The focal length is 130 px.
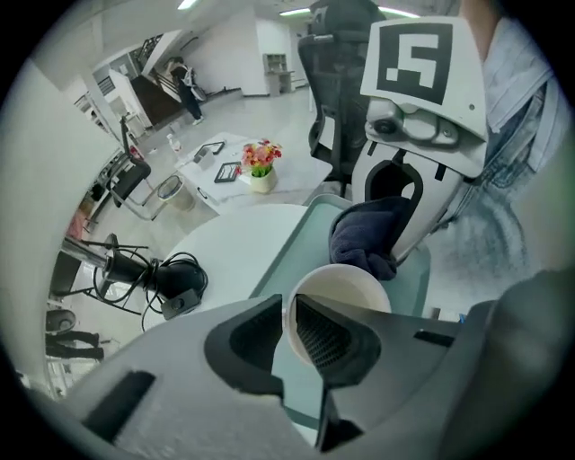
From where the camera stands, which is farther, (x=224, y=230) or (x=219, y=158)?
(x=219, y=158)

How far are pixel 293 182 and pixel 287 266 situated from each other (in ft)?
1.568

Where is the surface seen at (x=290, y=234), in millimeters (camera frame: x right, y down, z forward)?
(5, 8, 208)

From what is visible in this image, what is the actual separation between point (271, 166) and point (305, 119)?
2.205 meters

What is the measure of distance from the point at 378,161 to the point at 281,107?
3.420 m

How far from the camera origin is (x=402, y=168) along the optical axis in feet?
0.296

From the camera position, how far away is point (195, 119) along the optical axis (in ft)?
7.839

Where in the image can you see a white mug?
(346,289)

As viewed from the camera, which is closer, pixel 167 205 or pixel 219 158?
pixel 219 158

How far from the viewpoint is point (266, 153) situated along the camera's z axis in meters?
0.439

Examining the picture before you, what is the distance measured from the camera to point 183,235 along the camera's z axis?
0.967 m

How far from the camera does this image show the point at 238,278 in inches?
7.68

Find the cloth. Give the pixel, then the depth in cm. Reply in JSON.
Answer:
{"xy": [368, 234], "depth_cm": 10.7}

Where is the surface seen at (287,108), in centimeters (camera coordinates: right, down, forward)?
(-0.9, -255.1, 230.7)

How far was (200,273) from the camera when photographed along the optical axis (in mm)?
193

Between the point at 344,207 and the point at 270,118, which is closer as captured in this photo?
the point at 344,207

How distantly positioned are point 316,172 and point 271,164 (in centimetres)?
22.4

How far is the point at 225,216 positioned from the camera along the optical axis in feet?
0.823

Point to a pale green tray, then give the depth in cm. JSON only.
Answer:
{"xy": [297, 242], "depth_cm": 21.7}

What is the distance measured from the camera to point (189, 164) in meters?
0.757
